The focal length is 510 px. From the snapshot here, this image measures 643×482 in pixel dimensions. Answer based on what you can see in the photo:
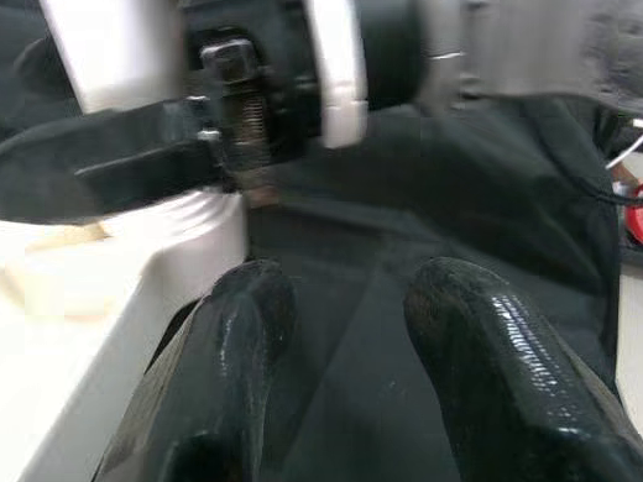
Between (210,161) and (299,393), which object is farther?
(299,393)

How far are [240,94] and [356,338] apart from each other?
15.6 centimetres

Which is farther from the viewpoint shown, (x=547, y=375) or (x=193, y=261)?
(x=193, y=261)

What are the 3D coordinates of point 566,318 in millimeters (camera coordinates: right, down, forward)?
(131, 41, 271)

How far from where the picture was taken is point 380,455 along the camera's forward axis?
21.0 cm

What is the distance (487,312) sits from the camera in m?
0.07

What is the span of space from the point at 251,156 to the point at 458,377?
91 millimetres

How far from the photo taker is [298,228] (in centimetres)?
32.5

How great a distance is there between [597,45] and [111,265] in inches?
7.33

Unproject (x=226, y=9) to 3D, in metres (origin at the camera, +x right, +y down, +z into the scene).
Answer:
(-0.026, -0.062, 0.136)

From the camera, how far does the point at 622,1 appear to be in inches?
5.76

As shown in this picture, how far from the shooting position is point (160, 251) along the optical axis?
0.20m

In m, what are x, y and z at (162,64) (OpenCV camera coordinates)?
(-0.046, -0.051, 0.144)

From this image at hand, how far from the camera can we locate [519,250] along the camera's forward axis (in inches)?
11.83

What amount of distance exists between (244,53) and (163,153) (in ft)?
0.11

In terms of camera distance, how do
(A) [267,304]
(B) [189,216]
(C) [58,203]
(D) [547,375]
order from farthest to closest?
(B) [189,216] > (C) [58,203] > (A) [267,304] > (D) [547,375]

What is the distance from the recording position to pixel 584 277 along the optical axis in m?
0.29

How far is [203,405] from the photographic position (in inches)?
2.29

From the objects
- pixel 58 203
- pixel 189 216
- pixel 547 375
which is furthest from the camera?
pixel 189 216

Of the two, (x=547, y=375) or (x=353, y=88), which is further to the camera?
(x=353, y=88)

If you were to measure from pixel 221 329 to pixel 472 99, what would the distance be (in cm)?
13.7

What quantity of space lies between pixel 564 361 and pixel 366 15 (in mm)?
111

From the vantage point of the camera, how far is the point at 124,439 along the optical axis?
0.06 meters
